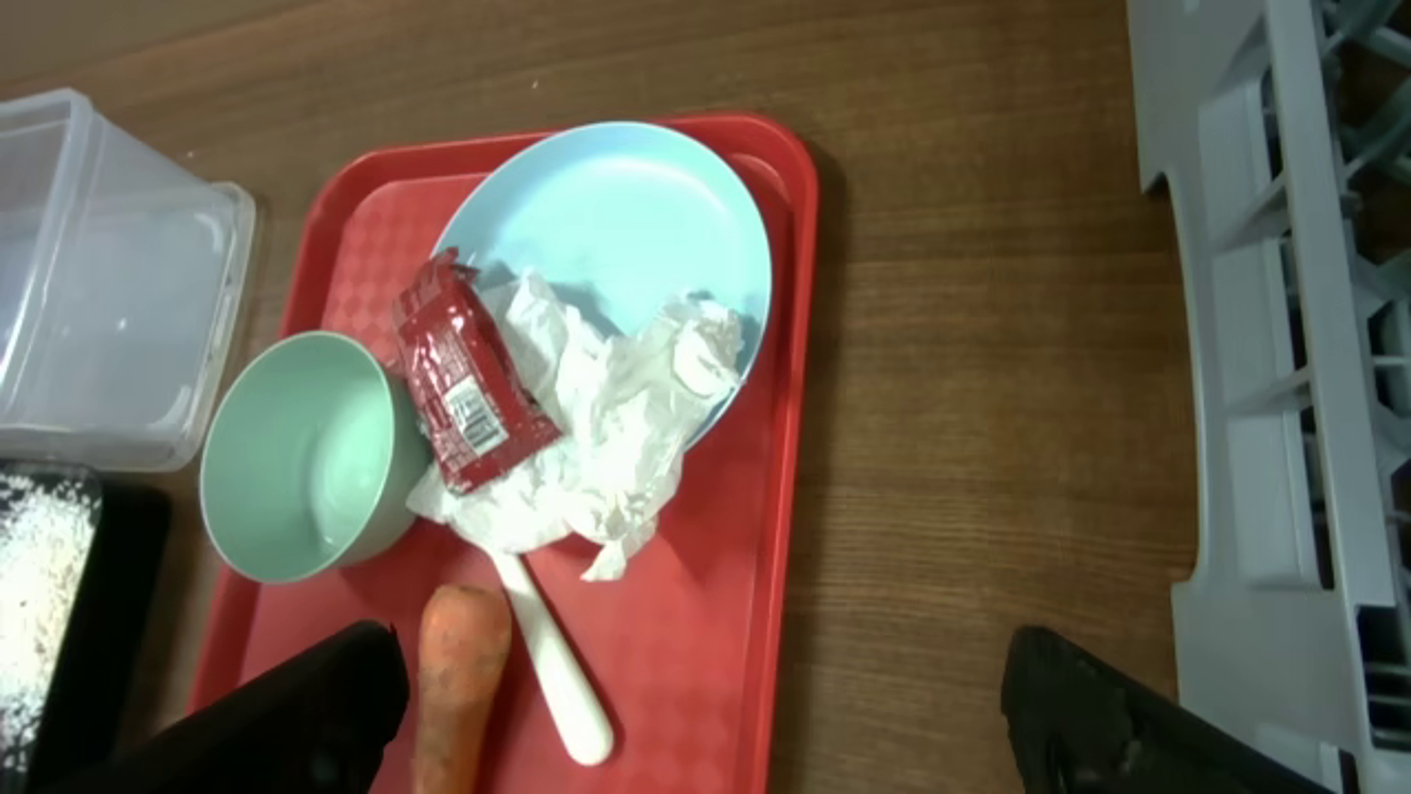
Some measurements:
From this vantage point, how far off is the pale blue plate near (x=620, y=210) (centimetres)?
About 35.9 centimetres.
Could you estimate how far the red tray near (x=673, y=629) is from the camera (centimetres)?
30.3 centimetres from the camera.
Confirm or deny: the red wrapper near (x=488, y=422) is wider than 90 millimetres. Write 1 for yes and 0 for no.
0
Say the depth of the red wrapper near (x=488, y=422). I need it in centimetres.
That's 31.2 centimetres.
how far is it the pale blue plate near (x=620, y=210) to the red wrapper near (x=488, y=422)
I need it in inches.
About 5.0 inches apart.
